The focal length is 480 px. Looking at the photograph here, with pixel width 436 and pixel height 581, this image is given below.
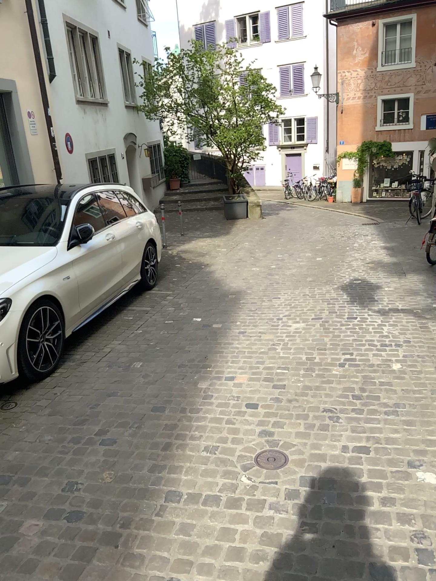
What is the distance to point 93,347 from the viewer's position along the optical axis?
179 inches

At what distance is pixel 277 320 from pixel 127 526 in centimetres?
293

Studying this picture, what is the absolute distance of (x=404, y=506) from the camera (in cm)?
219

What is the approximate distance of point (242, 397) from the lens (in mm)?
3330

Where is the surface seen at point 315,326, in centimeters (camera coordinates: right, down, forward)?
(93, 40, 455)

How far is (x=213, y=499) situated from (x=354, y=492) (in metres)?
0.67

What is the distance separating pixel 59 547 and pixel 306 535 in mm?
1072

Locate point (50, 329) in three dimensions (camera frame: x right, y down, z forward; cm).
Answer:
(-139, 37, 402)

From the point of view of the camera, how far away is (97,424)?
3109mm

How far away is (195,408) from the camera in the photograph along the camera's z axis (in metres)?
3.22

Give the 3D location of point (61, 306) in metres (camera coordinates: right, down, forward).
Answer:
(-1.36, 0.19, 4.21)

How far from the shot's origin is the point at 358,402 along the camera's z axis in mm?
3123

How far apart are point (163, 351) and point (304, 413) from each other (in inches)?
64.1

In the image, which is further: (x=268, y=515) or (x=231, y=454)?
(x=231, y=454)

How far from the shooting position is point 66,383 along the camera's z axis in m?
3.76

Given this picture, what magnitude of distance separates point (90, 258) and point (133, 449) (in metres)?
2.42

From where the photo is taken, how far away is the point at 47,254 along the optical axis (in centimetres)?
448

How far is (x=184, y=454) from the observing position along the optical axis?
107 inches

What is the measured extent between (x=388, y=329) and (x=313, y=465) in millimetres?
2137
